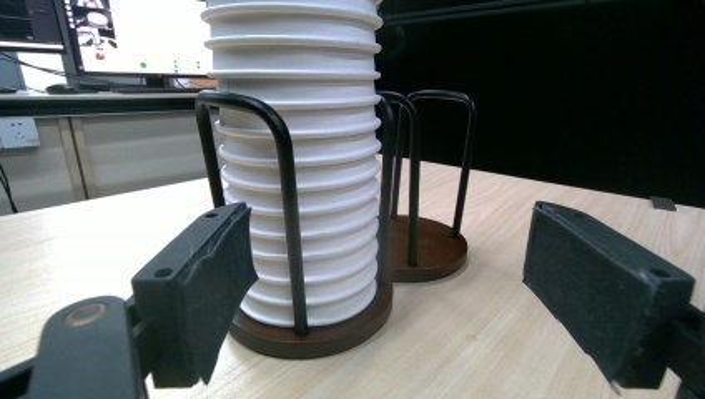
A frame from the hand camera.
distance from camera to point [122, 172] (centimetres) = 131.2
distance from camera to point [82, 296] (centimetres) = 23.4
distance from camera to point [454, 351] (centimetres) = 19.4
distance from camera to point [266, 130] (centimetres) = 15.8
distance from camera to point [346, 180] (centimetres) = 17.4
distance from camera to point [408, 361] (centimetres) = 18.6
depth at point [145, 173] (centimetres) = 136.8
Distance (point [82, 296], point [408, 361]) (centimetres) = 21.2
